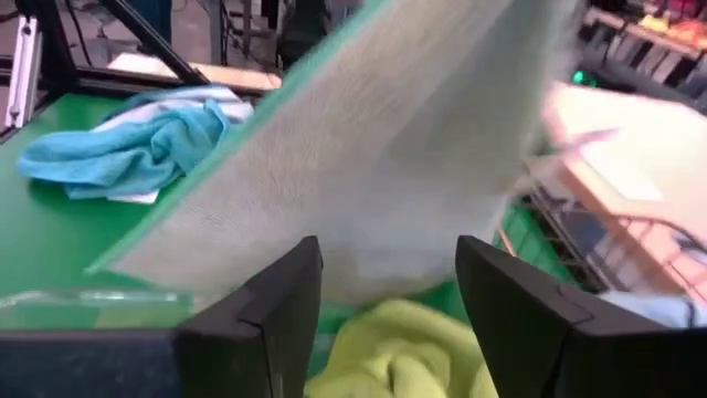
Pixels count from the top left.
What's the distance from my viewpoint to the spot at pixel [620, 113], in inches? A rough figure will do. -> Depth: 38 inches.
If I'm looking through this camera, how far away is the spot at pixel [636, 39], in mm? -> About 3047 millimetres.
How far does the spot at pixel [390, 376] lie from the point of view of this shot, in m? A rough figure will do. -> It's 0.24 metres away.
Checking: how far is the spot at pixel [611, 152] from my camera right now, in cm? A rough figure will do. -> Depth: 75 centimetres.
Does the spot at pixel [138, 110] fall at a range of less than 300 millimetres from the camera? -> No.
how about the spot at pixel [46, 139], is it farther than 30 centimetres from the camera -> Yes.
